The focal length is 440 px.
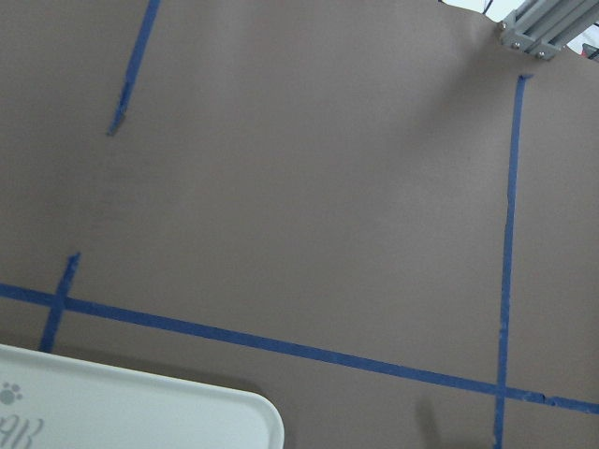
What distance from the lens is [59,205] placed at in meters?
0.360

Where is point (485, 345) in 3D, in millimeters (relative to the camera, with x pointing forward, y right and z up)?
(420, 179, -115)

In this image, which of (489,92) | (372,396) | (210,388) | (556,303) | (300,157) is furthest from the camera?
(489,92)

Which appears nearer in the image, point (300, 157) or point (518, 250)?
point (300, 157)

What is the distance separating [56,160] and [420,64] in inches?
14.55

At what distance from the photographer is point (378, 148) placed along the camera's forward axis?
0.437m

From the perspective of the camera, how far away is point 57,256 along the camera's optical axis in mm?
352

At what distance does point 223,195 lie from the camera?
0.392 metres

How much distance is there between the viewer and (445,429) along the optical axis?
1.297 feet

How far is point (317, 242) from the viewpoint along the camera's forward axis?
40.3 cm

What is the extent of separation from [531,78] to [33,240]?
53.4 cm

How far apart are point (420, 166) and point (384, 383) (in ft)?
0.702

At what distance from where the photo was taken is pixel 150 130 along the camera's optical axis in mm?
390

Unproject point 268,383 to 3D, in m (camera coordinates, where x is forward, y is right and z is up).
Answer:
(0.369, -0.027, -0.132)

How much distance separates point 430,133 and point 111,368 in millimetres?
368

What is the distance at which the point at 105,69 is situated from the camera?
391mm

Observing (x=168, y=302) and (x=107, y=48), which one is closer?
(x=168, y=302)

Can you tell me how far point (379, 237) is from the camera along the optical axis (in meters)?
0.418

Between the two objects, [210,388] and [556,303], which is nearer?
[210,388]

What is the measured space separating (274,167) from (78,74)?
0.630 feet

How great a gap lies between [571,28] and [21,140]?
561mm

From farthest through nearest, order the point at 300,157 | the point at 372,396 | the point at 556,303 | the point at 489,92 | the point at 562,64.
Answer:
the point at 562,64, the point at 489,92, the point at 556,303, the point at 300,157, the point at 372,396

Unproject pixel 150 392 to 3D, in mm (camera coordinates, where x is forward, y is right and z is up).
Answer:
(346, -119, -132)
